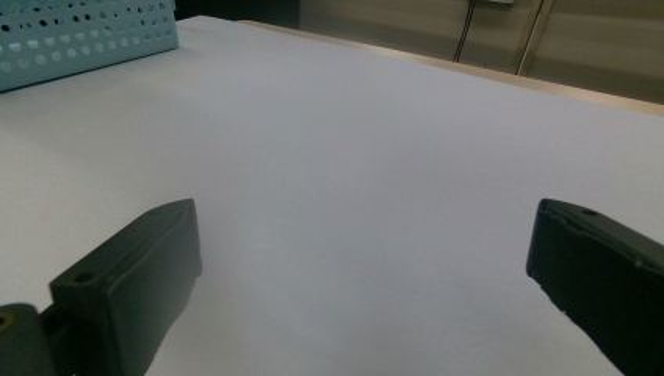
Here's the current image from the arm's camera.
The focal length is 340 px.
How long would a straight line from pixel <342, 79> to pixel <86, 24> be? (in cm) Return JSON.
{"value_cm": 28.7}
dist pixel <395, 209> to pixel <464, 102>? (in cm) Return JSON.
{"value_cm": 19.1}
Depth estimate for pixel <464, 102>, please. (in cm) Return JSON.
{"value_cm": 34.8}
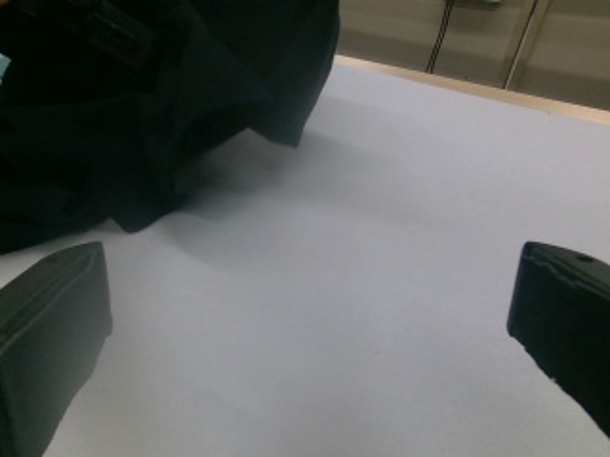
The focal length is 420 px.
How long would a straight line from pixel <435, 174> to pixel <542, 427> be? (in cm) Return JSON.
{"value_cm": 17.2}
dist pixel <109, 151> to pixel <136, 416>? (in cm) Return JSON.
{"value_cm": 13.1}
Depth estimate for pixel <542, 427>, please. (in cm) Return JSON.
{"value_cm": 15.3}
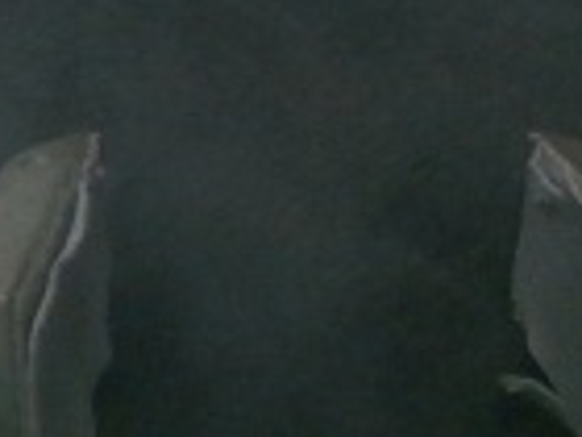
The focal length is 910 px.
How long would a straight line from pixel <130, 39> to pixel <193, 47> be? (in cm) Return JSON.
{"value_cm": 1.2}
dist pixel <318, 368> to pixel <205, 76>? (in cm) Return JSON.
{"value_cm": 5.9}
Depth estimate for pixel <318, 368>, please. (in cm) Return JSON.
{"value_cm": 15.8}
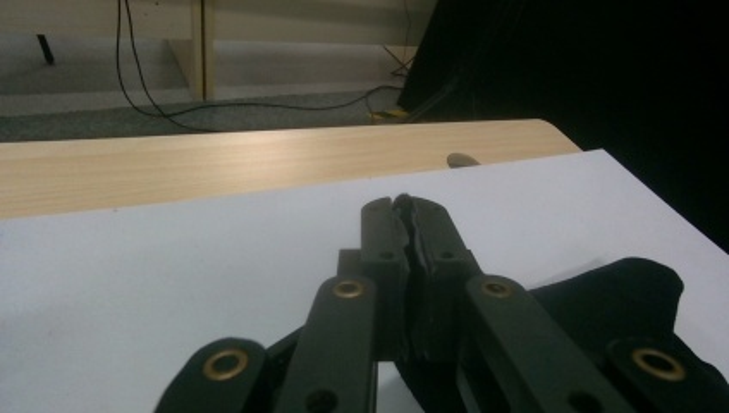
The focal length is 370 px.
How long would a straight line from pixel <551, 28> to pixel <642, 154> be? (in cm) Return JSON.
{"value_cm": 50.7}
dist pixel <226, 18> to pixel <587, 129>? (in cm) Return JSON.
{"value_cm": 125.8}
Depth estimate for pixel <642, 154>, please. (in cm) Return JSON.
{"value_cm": 109.4}
